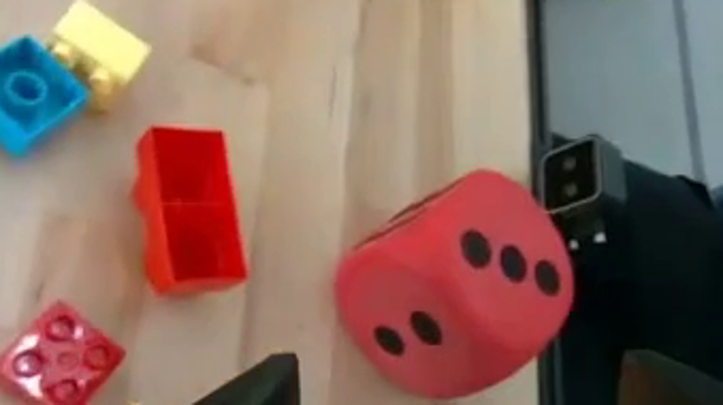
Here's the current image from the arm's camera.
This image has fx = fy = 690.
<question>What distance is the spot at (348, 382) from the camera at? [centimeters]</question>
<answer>That's 32.6 cm.</answer>
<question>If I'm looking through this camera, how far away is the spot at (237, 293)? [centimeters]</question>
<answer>About 31.0 cm from the camera.</answer>
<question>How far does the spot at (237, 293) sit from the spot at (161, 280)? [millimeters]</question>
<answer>approx 47 mm</answer>
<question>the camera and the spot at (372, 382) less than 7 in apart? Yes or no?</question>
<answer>No.</answer>
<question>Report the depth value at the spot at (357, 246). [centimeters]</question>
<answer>Somewhere near 33.3 cm.</answer>
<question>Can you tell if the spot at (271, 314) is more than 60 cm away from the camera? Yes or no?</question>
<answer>No.</answer>
